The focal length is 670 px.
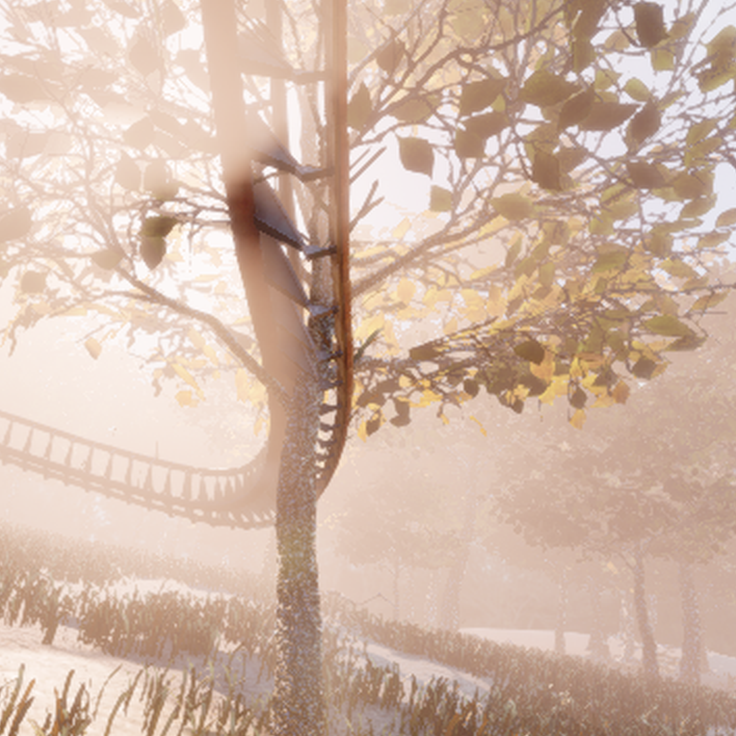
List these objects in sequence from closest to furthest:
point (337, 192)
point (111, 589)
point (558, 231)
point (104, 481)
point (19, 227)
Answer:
point (337, 192) < point (19, 227) < point (558, 231) < point (104, 481) < point (111, 589)

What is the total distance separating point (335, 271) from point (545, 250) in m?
6.21

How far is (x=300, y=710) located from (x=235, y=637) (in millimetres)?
13744

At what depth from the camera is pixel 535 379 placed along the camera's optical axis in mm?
14991

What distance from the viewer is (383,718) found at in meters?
16.0

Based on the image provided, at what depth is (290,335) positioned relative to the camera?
9.71 metres

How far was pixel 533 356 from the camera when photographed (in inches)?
457

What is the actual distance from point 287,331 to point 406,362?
155 inches

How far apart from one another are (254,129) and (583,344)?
293 inches

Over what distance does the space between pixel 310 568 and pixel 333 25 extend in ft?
22.0

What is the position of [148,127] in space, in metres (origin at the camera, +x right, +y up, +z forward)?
(-2.51, 2.68, 7.43)

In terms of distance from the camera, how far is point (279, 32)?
8.25 meters

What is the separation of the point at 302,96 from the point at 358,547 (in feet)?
140

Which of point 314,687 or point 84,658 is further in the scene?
point 84,658

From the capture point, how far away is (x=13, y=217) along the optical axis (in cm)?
779

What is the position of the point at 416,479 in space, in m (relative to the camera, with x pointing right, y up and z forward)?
(3.76, -9.82, 58.41)

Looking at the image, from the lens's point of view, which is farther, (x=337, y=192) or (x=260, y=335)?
(x=260, y=335)

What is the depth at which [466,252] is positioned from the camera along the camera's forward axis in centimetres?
6142

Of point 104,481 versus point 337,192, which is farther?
point 104,481

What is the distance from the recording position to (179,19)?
25.7 ft

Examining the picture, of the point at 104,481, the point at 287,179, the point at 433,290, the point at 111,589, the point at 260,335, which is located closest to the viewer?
the point at 287,179

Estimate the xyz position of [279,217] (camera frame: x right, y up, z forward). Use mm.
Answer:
(-1151, 1824, 8304)

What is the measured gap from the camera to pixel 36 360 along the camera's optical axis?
65.1m
